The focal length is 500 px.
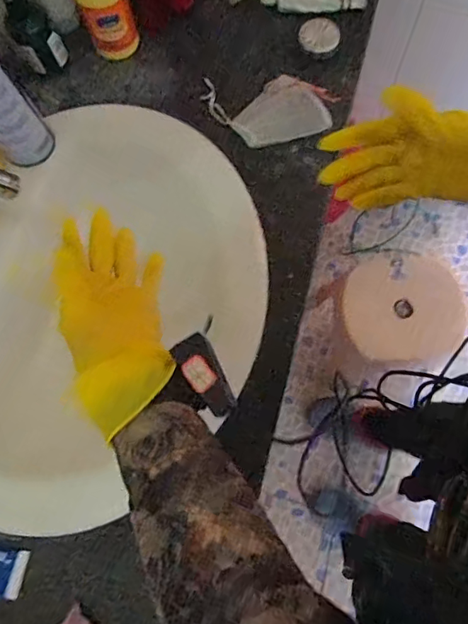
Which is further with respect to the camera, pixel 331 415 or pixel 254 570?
pixel 331 415

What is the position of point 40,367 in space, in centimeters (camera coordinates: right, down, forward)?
(-20.9, 5.8, 56.2)

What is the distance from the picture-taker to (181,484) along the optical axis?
34.2cm

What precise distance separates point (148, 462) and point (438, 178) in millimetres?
329

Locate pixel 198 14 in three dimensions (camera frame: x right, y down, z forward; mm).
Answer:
(-49, -414, 660)

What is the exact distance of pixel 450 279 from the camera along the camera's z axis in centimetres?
127.1

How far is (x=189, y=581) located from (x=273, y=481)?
3.118 ft

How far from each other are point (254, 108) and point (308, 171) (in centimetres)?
10.7

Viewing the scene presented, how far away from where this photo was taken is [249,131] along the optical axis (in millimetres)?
623

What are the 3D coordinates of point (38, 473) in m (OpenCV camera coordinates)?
(-0.202, 0.166, 0.548)

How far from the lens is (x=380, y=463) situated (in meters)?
1.20

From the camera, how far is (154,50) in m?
0.67

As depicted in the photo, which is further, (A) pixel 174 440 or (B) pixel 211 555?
(A) pixel 174 440

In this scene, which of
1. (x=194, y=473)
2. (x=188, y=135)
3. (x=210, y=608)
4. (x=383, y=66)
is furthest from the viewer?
(x=383, y=66)

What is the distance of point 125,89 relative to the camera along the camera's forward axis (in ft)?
2.27

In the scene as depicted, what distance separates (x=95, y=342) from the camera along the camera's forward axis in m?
0.40

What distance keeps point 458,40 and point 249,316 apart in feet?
2.59

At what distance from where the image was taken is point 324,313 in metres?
1.28

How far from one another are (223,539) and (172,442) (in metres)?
0.07

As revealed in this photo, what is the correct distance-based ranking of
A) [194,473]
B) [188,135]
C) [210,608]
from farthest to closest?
[188,135]
[194,473]
[210,608]

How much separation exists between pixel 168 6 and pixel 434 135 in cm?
44.6

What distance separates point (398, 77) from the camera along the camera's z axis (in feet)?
3.61

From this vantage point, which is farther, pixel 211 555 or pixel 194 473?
pixel 194 473
